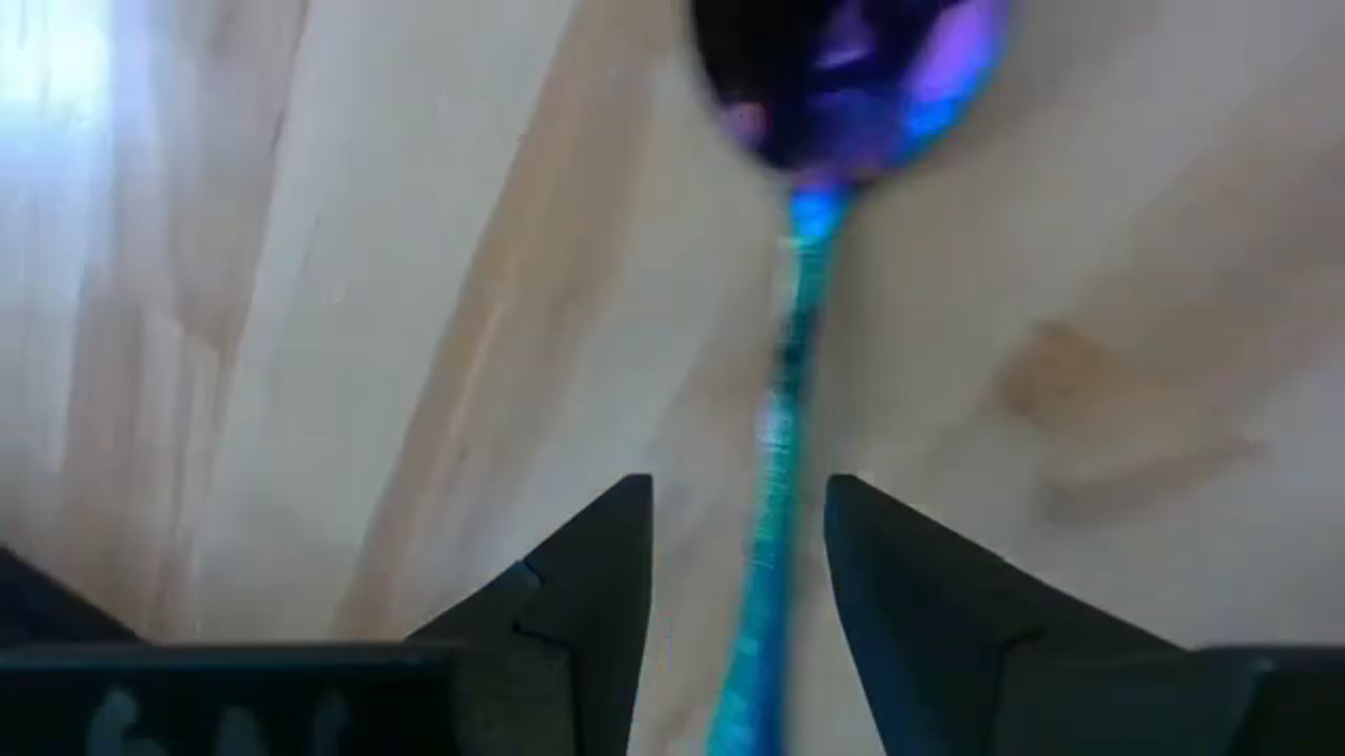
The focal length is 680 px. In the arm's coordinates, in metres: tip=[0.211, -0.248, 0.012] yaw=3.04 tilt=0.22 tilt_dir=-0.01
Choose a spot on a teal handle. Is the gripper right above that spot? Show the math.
Teal handle: pixel (791, 374)
Where the gripper would land: (759, 437)
Gap right in the image ≈ 0.006 m
Gap up in the image ≈ 0.015 m
Image right, in the arm's axes = (cos(yaw), sin(yaw)) = (cos(3.04), sin(3.04)) = (-0.995, 0.101)
Image up, in the arm's axes = (-sin(yaw), cos(yaw)) = (-0.101, -0.995)
Move = gap right × image right + gap up × image up = 0.006 × (-0.995, 0.101) + 0.015 × (-0.101, -0.995) = (-0.007, -0.014) m
New position = tip + move = (0.211, -0.248) + (-0.007, -0.014) = (0.204, -0.262) m
Distance to move = √((-0.007)² + (-0.014)²) = 0.016 m
Lined up (within 0.02 m)? 0.016 < 0.02, so yes
